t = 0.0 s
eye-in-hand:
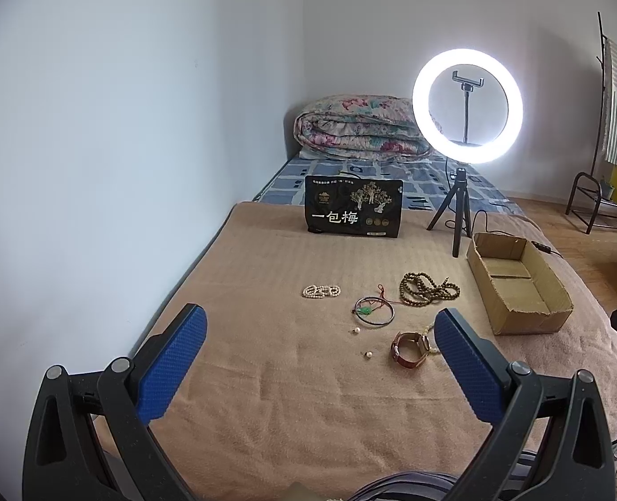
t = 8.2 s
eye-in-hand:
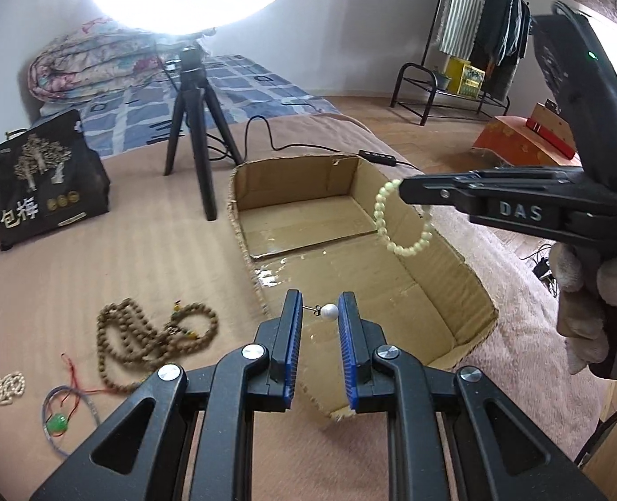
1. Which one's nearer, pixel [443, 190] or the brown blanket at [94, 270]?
It's pixel [443, 190].
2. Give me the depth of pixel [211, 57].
Depth: 44.2 inches.
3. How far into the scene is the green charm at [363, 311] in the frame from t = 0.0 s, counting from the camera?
I'd estimate 18.3 inches.
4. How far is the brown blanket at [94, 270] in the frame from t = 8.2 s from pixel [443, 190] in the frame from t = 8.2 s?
Somewhere around 13.3 inches.
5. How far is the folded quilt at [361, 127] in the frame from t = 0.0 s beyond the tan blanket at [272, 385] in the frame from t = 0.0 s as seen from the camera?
It's 34.6 inches deeper.
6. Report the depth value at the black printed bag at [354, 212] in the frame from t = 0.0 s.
Its depth is about 25.8 inches.
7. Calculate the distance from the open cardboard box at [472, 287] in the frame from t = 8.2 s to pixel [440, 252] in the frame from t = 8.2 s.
It comes to 1.9 inches.
